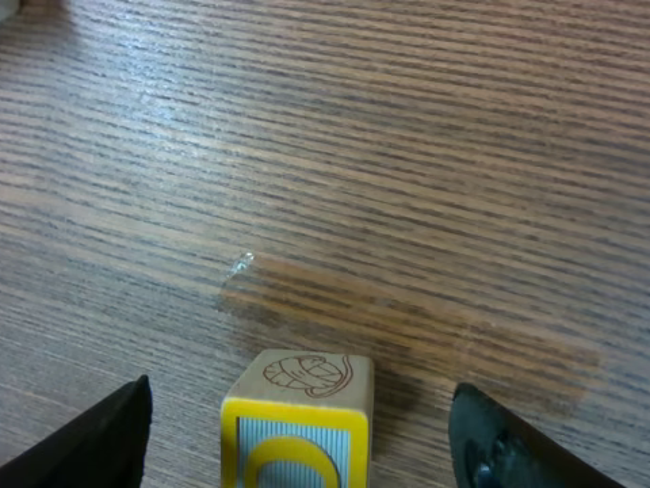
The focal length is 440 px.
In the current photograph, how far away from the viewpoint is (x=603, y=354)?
103 mm

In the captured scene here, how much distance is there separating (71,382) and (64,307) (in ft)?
0.075

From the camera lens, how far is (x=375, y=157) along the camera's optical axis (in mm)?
106

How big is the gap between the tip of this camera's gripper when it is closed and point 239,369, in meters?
0.028

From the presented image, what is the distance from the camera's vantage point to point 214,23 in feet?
0.356

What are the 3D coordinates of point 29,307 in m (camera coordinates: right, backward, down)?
(-0.088, -0.125, 0.019)

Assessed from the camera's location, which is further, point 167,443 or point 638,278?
point 167,443

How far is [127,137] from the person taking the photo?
11.5cm

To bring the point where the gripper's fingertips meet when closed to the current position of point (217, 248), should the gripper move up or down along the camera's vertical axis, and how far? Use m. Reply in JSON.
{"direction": "up", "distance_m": 0.033}

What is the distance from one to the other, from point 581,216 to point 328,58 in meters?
0.069

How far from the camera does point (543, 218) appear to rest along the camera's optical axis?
0.102m

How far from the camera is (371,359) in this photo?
11.1 cm

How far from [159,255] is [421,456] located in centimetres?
8.6

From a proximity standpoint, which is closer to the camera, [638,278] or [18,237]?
[638,278]

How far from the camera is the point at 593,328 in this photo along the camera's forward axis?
10.3 cm

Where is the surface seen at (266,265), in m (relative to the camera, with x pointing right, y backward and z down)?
(-0.015, -0.113, 0.005)

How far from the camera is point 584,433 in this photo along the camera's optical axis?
0.347ft

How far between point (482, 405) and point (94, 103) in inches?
4.68

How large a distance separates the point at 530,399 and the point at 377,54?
0.089 metres

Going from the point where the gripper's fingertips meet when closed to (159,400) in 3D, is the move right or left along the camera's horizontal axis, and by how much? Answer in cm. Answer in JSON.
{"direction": "left", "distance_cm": 4.1}

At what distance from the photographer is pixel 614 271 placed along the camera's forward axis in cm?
10.1

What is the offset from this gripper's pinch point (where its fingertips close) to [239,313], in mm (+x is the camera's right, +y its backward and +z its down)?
(-17, -21, -16)

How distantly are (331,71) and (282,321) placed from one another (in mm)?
64

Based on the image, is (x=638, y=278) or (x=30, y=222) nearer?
(x=638, y=278)

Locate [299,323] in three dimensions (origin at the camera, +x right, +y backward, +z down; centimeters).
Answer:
(-0.7, -11.3, 2.0)
